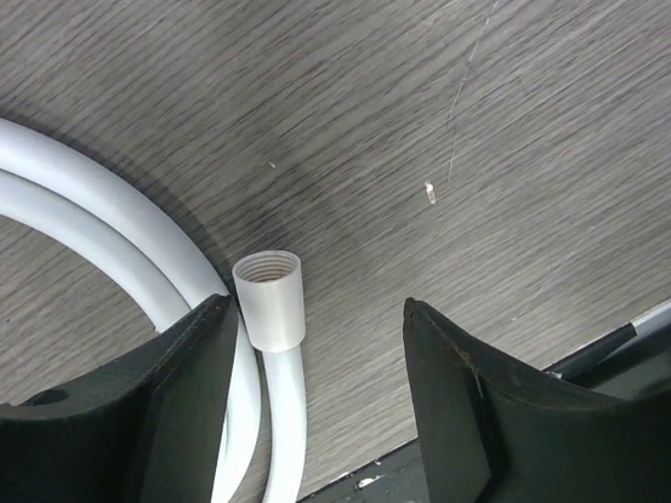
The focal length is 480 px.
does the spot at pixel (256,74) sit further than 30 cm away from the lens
no
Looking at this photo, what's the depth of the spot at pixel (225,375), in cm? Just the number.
13.4
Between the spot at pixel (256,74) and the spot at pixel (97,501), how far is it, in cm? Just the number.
11.8
